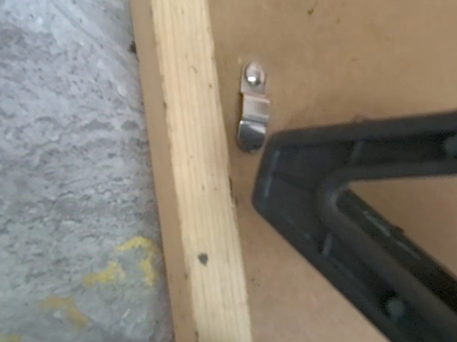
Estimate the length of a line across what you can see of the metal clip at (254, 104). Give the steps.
Physical size ≈ 2.3 cm
Edges: (251, 152), (257, 62)
Size in the image = √((257 - 251)² + (152 - 62)²) = 90 px
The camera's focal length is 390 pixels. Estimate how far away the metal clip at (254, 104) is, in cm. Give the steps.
Distance from the camera = focal length · physical size / size in the image = 390 · 2.3 / 90 = 10.0 cm
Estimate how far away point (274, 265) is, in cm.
10.8
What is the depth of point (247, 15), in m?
0.106
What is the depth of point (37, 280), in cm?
9.5
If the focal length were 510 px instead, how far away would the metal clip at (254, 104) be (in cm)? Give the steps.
Distance from the camera = focal length · physical size / size in the image = 510 · 2.3 / 90 = 13.0 cm
